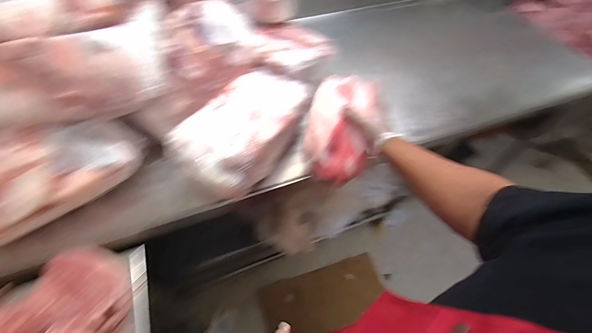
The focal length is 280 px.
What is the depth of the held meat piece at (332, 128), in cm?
64.5
